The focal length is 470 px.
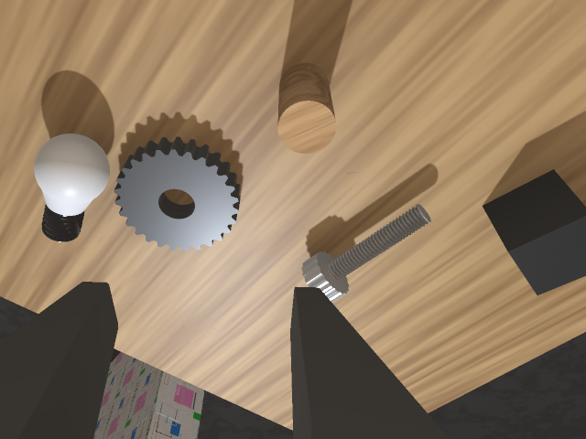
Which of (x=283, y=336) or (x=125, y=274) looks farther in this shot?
(x=283, y=336)

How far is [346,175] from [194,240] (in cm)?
7.6

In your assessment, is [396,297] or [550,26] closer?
[550,26]

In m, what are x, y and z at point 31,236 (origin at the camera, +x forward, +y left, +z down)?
(0.232, 0.133, 0.009)

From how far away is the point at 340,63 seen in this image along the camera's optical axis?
0.183 metres

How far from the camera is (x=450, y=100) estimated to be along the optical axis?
19.3cm

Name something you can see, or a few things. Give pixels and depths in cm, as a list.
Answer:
- gear [187, 176]: 19.9 cm
- bolt [335, 270]: 22.8 cm
- cylinder [305, 109]: 15.5 cm
- cube [548, 232]: 19.3 cm
- bulb [69, 182]: 17.9 cm

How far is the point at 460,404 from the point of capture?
1.884 m

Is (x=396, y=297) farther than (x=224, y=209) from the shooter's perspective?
Yes

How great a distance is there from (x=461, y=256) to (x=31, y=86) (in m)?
0.211

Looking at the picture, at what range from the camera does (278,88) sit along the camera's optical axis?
0.616ft

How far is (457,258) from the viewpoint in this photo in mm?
244

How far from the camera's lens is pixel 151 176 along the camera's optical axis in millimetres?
199

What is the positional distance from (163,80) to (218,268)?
0.103 m

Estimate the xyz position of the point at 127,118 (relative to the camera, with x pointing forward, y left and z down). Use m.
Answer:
(0.194, 0.069, -0.042)

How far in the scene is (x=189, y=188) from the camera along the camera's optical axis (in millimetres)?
203

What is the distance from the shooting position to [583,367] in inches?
68.40
